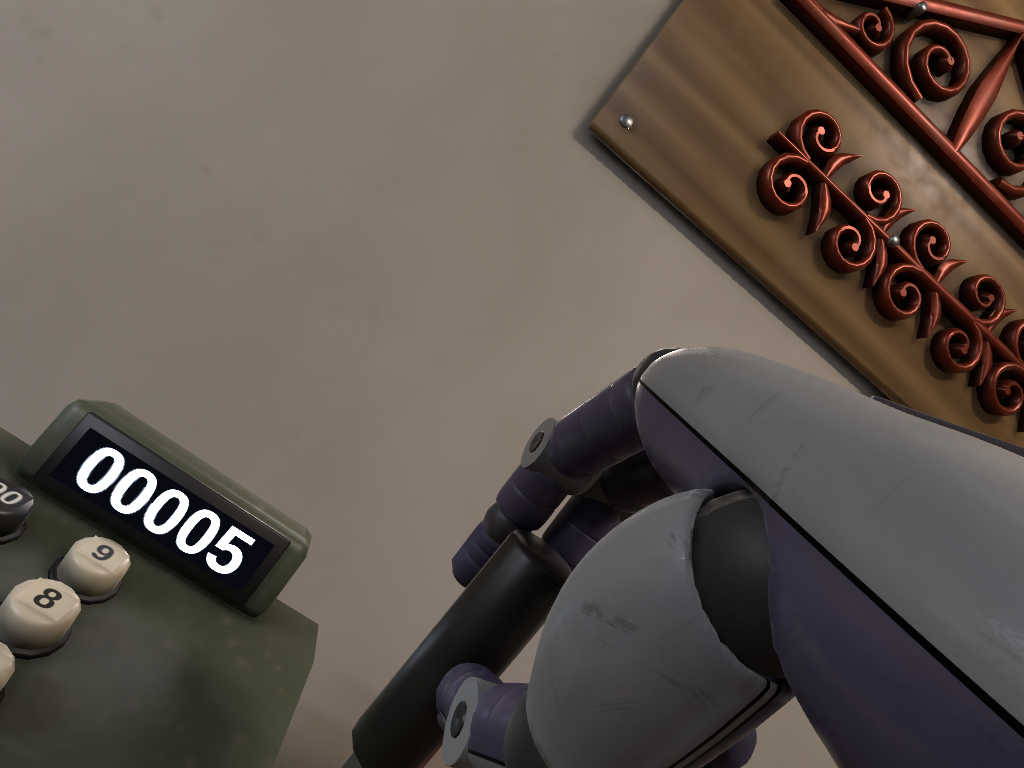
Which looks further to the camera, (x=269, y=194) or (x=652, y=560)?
(x=269, y=194)

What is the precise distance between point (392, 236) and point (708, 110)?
1.097 feet

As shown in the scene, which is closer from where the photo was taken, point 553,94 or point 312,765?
point 312,765

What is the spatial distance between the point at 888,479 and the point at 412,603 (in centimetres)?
48.1

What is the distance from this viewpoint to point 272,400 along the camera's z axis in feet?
1.559

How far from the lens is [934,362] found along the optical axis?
0.640 m

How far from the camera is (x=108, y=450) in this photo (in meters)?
0.249

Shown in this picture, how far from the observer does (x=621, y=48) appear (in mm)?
578

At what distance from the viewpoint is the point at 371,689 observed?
483 mm

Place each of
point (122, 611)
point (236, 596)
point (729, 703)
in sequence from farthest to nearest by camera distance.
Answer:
point (236, 596), point (122, 611), point (729, 703)

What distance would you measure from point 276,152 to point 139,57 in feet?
0.391

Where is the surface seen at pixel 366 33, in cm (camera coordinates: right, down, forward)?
(-12.5, -30.1, 51.2)

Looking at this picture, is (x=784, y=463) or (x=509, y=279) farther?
(x=509, y=279)

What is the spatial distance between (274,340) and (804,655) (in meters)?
0.475

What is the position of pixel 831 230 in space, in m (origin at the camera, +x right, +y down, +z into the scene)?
(0.323, -0.155, 0.603)

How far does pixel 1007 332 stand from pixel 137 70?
0.885 metres

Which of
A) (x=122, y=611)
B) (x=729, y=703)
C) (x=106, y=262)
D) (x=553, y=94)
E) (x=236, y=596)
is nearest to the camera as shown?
(x=729, y=703)

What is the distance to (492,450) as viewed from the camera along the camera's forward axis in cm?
52.1

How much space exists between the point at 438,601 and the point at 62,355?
34.3 centimetres

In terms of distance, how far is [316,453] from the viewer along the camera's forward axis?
482 mm

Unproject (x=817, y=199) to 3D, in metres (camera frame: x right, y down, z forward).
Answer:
(0.308, -0.186, 0.601)

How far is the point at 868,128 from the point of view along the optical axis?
24.98 inches

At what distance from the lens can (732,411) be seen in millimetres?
93
